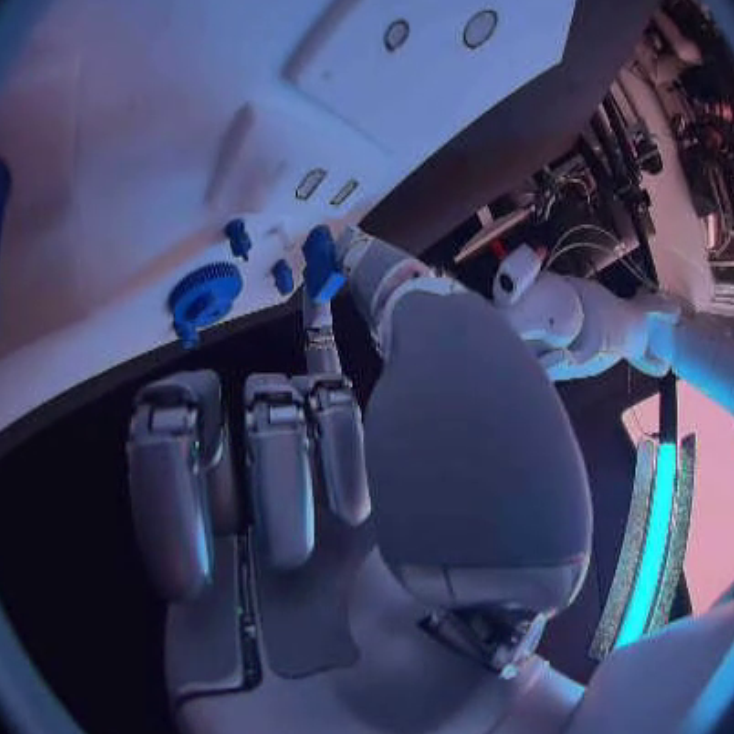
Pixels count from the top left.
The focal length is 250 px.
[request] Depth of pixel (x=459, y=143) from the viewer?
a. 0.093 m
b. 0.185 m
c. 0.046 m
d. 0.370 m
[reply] b
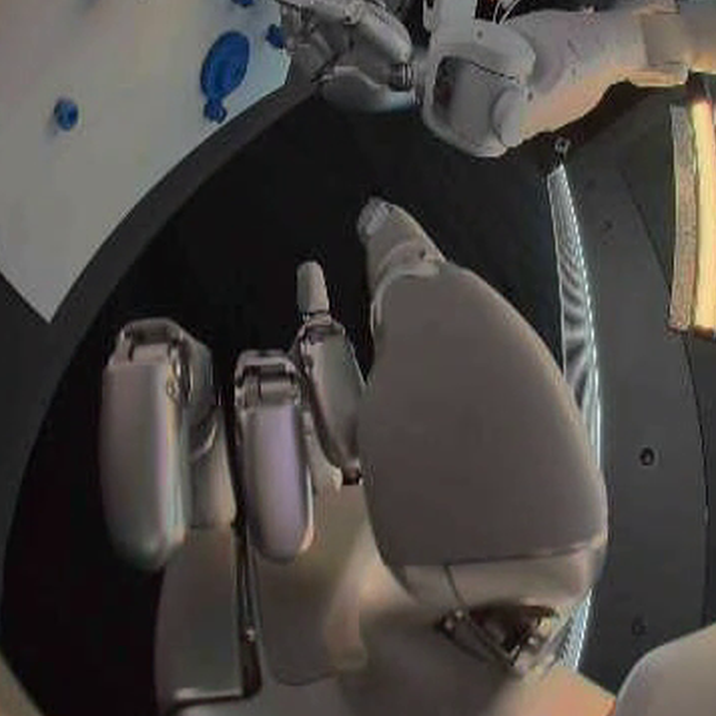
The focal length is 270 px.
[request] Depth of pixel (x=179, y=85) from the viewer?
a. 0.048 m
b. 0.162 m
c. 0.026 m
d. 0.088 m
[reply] b
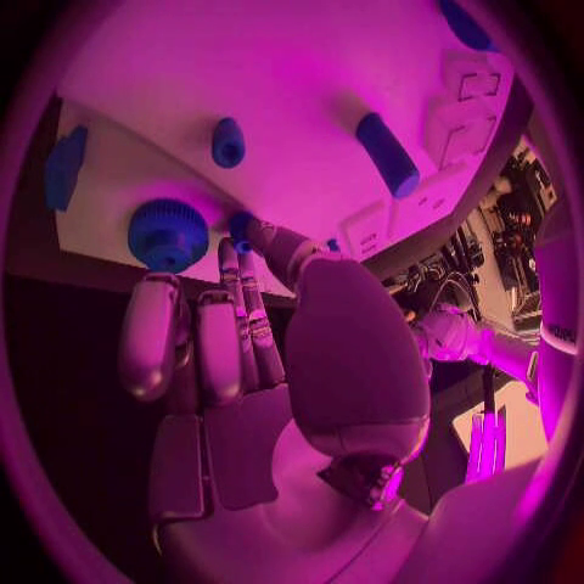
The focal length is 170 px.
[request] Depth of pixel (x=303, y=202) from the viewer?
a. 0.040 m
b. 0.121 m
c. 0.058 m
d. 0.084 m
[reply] b
